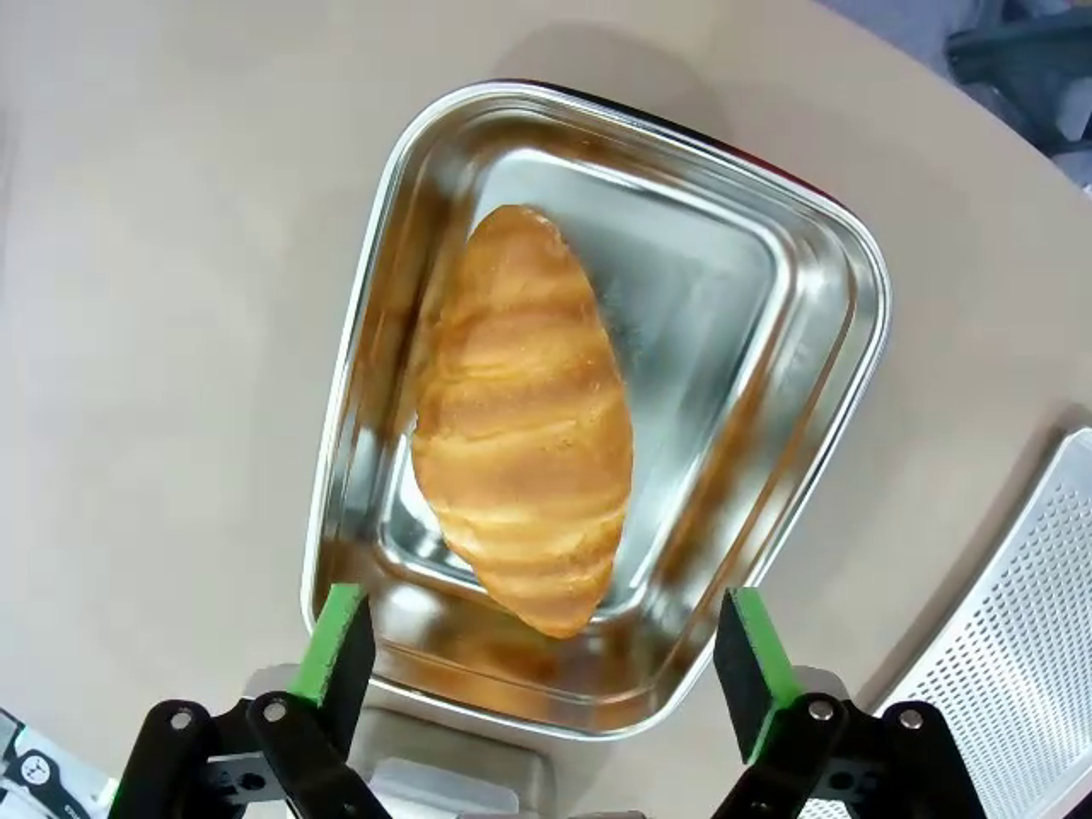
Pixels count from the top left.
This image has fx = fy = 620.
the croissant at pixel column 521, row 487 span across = 63 mm.
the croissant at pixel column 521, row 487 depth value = 168 mm.
